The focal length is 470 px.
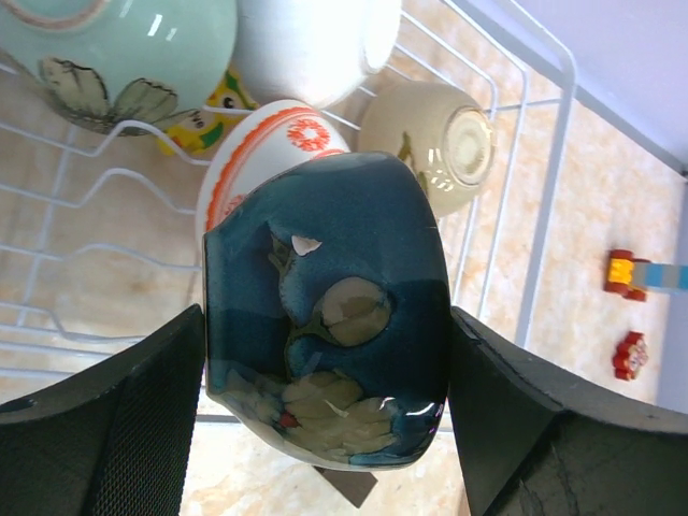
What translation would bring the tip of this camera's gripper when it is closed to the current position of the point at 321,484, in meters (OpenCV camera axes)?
(-0.013, 0.175, 0.248)

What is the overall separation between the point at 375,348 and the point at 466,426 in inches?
1.19

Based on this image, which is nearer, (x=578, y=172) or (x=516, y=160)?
(x=516, y=160)

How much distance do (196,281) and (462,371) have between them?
24.1 cm

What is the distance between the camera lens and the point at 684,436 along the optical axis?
1.94 inches

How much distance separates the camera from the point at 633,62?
0.553 meters

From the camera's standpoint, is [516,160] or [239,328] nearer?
[239,328]

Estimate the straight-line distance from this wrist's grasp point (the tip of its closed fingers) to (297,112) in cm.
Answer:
14.1

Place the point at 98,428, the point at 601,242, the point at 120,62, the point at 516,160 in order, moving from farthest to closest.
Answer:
the point at 601,242, the point at 516,160, the point at 120,62, the point at 98,428

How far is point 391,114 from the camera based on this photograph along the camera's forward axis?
34.8 centimetres

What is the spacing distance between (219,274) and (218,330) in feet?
0.052

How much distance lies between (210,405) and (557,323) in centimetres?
46.2

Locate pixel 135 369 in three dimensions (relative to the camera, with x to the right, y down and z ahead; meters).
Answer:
(-0.041, 0.022, 0.090)

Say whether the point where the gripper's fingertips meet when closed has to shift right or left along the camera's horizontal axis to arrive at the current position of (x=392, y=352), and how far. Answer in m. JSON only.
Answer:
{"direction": "right", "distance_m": 0.019}

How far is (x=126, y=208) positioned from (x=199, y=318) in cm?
19.6

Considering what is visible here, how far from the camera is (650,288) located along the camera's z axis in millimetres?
651

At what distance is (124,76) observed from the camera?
19.9 cm

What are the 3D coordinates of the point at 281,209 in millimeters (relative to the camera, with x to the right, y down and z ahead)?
(-18, -14, 130)

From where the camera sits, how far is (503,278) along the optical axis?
53.3cm

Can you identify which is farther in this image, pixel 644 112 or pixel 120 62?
pixel 644 112

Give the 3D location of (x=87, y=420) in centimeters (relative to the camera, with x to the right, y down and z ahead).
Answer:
(-3.9, 2.5, 6.9)

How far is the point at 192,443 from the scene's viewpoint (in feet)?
1.076

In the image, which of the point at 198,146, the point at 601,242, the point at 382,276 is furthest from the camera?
the point at 601,242

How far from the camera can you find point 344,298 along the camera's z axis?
125 millimetres

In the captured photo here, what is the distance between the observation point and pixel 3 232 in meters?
0.254

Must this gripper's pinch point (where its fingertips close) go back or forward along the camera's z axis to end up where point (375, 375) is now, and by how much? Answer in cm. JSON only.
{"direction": "back", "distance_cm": 2.4}

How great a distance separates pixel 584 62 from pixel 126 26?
559 mm
